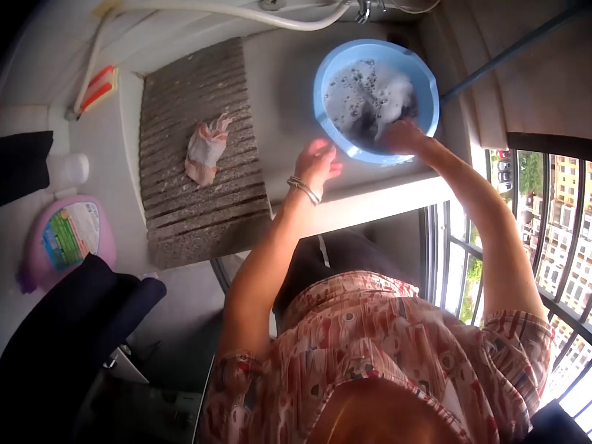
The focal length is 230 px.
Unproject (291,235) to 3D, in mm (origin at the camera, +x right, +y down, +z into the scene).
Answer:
(-6, 20, 335)

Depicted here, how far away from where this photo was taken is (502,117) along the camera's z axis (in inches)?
11.06

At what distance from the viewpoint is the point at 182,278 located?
1.387 m

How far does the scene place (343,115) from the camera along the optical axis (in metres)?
0.455

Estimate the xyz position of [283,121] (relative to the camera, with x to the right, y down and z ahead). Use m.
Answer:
(-0.033, -0.233, 0.493)

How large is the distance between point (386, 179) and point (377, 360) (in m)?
0.435

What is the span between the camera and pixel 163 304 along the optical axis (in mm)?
1397

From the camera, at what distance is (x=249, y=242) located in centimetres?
40.4

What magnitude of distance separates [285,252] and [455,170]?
30.0 cm

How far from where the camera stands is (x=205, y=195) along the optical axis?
407mm

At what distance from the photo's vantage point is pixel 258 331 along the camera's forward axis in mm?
264

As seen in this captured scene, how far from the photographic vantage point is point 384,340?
196 mm

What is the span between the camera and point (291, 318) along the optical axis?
15.54 inches

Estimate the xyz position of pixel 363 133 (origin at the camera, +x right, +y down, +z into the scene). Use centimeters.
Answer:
(14.3, -19.2, 45.3)
